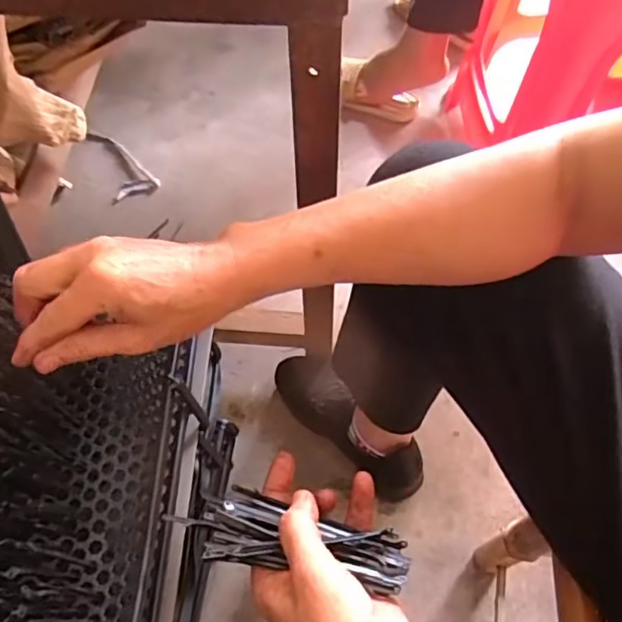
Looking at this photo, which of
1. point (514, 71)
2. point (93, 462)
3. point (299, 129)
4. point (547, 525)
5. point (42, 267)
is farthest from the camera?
point (514, 71)

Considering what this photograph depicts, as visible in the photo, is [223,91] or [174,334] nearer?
[174,334]

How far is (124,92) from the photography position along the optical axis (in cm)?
118.2

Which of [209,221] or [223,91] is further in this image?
[223,91]

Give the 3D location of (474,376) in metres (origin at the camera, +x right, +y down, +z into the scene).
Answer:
(0.128, 0.051, 0.449)

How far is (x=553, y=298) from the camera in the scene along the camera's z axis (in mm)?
405

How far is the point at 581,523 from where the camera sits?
16.86 inches

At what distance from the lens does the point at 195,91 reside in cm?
120.9

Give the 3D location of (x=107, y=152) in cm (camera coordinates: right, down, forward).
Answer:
(-38.3, -29.8, 110.1)

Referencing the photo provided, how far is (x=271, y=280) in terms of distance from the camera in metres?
0.345

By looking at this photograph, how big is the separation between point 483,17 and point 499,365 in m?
0.921

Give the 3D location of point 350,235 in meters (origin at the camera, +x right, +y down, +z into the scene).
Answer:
(0.023, -0.044, 0.342)

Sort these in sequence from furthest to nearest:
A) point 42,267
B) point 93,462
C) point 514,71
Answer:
point 514,71 > point 93,462 > point 42,267

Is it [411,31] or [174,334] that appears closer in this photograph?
[174,334]

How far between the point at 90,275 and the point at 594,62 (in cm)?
73.5

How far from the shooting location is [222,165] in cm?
109.9

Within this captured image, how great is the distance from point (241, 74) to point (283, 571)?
3.576ft

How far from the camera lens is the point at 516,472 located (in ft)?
1.486

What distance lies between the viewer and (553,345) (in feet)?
1.363

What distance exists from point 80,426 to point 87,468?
3.0 cm

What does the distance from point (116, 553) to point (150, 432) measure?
0.247 feet

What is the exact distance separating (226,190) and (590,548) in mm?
854

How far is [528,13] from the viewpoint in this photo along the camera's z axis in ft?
3.403
